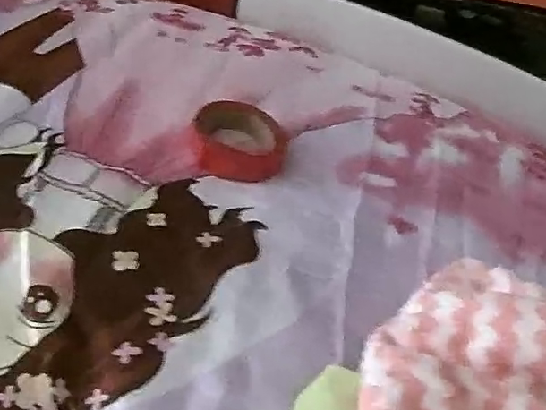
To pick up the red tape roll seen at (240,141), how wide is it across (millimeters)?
54 millimeters
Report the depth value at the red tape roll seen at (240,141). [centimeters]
31.6 centimeters
